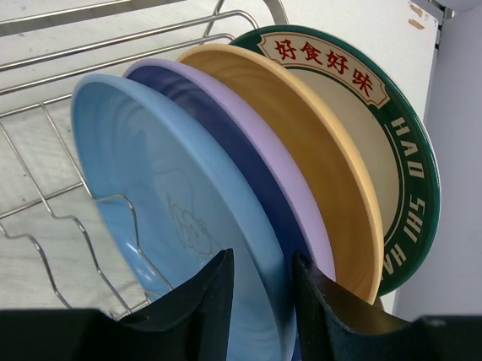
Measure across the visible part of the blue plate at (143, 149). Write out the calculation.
Real size: about 16.0 cm
Edges: (87, 75), (291, 352)
Size in pixels = sqrt((291 - 87)^2 + (352 - 75)^2) = 344 px
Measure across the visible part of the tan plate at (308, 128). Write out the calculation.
Real size: about 12.7 cm
Edges: (226, 45), (382, 262)
Size in pixels = sqrt((382 - 226)^2 + (262 - 45)^2) = 267 px
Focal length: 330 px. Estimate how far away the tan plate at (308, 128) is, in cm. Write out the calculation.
Depth = focal length * real size / size in pixels = 330 * 12.7 / 267 = 15.7 cm
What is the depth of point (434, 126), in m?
0.497
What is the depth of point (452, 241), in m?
0.451
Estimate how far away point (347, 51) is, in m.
0.165
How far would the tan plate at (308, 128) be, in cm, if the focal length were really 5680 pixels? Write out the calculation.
Depth = focal length * real size / size in pixels = 5680 * 12.7 / 267 = 270.2 cm
